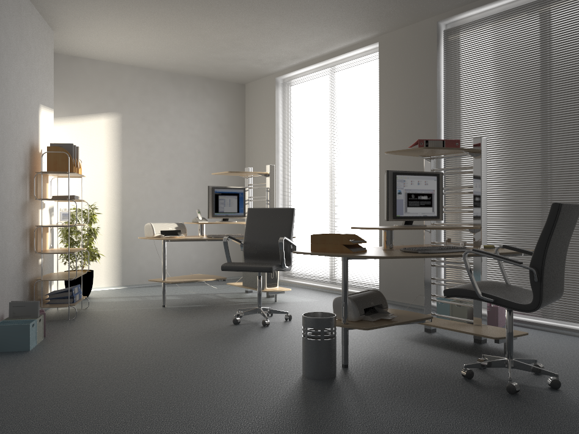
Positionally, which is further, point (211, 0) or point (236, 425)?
point (211, 0)

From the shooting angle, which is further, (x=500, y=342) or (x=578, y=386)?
(x=500, y=342)

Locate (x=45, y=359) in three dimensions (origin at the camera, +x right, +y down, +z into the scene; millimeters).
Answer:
(-1660, 968, 3668)

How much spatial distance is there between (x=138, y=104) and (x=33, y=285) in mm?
3108

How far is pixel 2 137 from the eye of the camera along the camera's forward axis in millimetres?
4308

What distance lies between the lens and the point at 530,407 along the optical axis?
2784mm

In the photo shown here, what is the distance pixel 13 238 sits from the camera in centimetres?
458

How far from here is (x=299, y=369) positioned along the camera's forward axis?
3440 mm

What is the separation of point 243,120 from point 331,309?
151 inches

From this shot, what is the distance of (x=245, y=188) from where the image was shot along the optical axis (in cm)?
641

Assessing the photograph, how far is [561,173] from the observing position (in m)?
4.56

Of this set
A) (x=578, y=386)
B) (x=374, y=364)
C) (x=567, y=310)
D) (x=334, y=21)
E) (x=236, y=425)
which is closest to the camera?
(x=236, y=425)

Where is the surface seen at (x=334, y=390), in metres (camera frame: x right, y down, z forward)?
(0.25, 0.97, 3.03)

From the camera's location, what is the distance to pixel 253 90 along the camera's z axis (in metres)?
8.17

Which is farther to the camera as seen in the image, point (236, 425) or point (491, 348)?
point (491, 348)

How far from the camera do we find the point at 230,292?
677 centimetres

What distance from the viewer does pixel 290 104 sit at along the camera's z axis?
24.9 ft

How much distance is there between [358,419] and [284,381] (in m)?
0.67

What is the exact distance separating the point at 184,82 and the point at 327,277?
345 centimetres

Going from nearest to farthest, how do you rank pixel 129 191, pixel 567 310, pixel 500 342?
pixel 500 342 → pixel 567 310 → pixel 129 191

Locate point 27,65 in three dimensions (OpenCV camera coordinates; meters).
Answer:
(-2.42, -1.40, 4.96)

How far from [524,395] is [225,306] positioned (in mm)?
3433

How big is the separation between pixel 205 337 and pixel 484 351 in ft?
6.89
